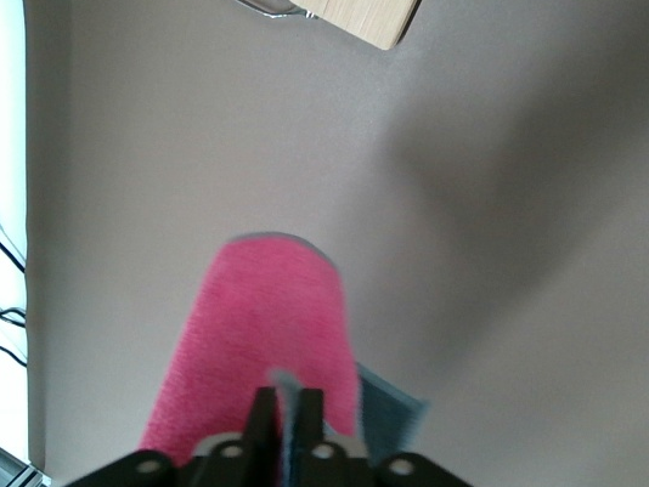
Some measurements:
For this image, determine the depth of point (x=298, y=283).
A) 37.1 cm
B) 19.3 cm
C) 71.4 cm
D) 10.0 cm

B)

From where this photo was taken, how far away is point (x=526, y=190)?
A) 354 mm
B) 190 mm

A)

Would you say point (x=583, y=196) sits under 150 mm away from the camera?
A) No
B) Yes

A)

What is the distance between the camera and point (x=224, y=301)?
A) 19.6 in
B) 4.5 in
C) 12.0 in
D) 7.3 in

D)

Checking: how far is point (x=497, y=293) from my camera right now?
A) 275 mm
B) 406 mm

B)

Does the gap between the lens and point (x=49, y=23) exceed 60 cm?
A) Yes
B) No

B)

